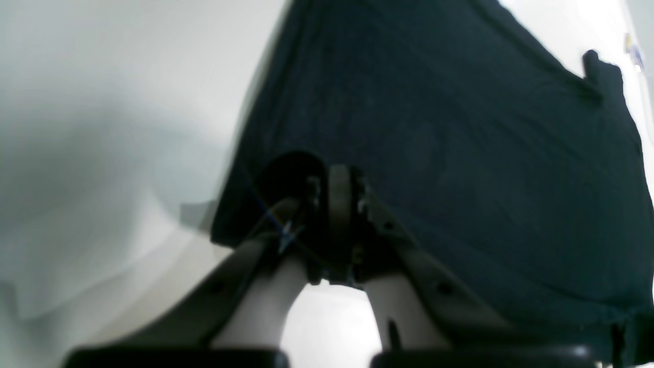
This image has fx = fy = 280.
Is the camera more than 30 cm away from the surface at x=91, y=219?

No.

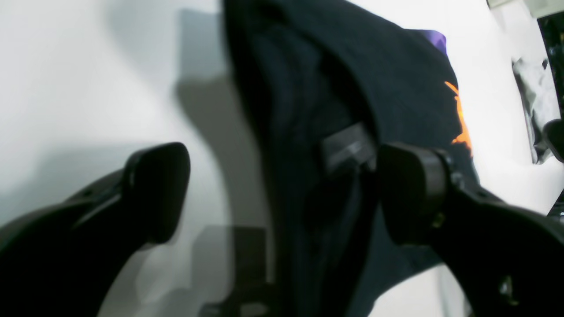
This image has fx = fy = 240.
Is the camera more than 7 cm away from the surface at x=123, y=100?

Yes.

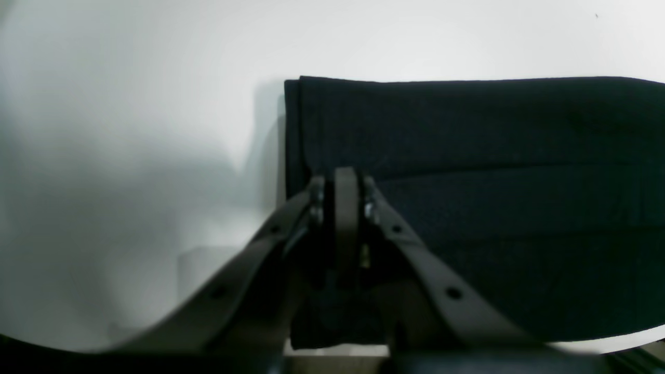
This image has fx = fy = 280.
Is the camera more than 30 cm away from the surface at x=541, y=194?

No.

